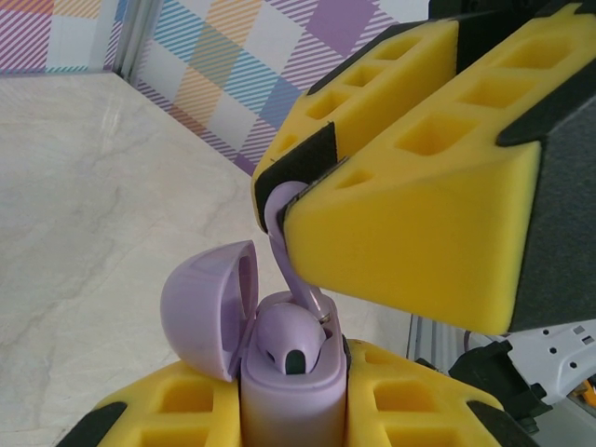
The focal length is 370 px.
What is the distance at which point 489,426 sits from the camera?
0.055 m

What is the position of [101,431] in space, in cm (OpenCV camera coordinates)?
(-2.8, 3.1, 5.3)

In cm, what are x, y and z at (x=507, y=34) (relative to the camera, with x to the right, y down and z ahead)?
(5.4, -4.7, 9.0)

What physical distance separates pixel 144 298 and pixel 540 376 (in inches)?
15.71

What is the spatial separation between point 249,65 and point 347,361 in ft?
2.283

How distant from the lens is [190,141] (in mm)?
661

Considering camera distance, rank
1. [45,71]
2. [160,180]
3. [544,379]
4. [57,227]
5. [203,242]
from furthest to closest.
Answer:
[45,71] > [160,180] > [203,242] > [57,227] > [544,379]

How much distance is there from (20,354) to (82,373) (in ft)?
0.160

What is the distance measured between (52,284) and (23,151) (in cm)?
20.3

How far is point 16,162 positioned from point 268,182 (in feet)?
1.553

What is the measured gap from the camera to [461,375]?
388mm

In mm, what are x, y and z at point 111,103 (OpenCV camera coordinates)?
(-308, -205, 615)

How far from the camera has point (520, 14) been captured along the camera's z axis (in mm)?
89

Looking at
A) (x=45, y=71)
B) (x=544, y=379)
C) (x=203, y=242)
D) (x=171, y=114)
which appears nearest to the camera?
(x=544, y=379)

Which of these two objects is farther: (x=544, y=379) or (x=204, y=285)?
(x=544, y=379)

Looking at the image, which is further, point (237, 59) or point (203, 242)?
point (237, 59)

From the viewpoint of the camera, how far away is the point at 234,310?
0.243 ft

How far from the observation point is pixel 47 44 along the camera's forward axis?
1.928ft

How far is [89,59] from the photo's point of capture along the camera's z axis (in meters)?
0.679

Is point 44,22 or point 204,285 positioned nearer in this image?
point 204,285

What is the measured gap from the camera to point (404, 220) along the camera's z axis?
55 mm

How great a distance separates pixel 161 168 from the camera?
557 millimetres
